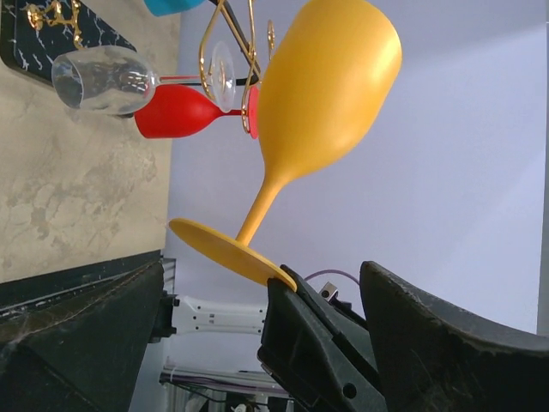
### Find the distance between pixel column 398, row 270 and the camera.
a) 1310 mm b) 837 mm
b) 837 mm

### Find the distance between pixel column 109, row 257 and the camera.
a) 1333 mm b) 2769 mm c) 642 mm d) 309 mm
c) 642 mm

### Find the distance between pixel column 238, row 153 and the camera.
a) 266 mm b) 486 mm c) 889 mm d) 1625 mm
c) 889 mm

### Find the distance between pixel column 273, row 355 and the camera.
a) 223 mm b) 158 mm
a) 223 mm

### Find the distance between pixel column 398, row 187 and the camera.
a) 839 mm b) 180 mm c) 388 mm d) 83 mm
a) 839 mm

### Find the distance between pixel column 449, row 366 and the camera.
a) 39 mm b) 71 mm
b) 71 mm

